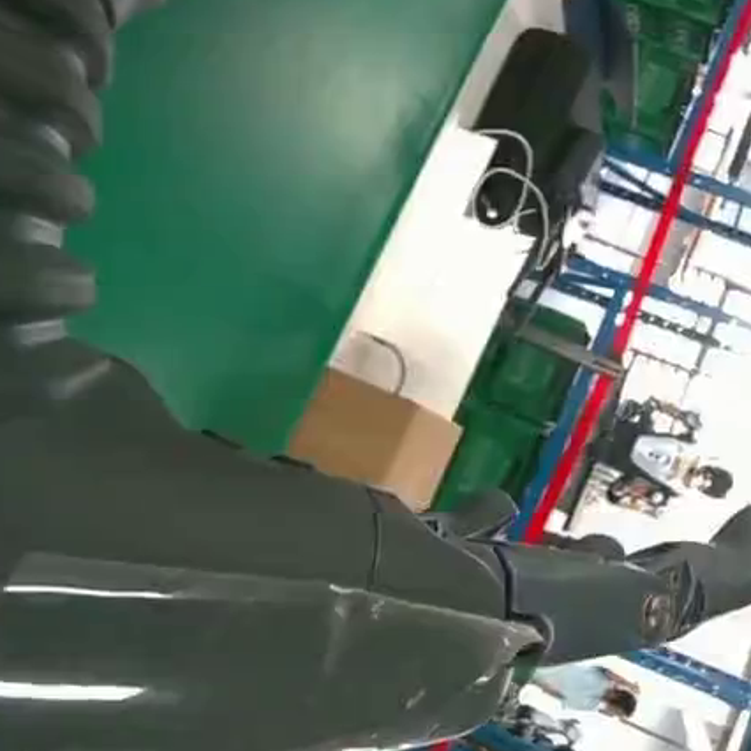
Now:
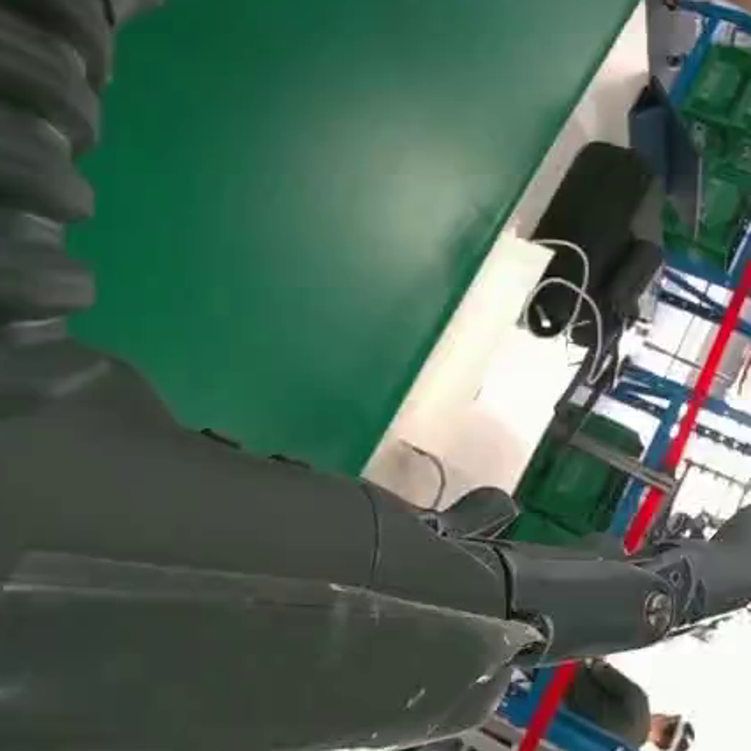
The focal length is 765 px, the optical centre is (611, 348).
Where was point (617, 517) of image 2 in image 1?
[568, 405]
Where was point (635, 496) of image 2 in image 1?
[585, 383]
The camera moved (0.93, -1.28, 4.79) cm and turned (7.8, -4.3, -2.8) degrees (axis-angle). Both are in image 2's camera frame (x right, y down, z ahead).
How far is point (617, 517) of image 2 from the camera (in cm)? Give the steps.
In image 1: (568, 405)
Lens distortion: small
Corrected for the turn = (568, 405) rotated by (-7.8, 4.3, 2.8) degrees = (620, 510)
Disparity in y = 510 - 517 = -7 px, too small to triangulate
Depth by eye ≈ 264.6 cm
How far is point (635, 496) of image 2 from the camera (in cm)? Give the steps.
In image 1: (585, 383)
Lens distortion: small
Corrected for the turn = (585, 383) rotated by (-7.8, 4.3, 2.8) degrees = (638, 489)
Disparity in y = 489 - 496 = -7 px, too small to triangulate
Depth by eye ≈ 268.0 cm
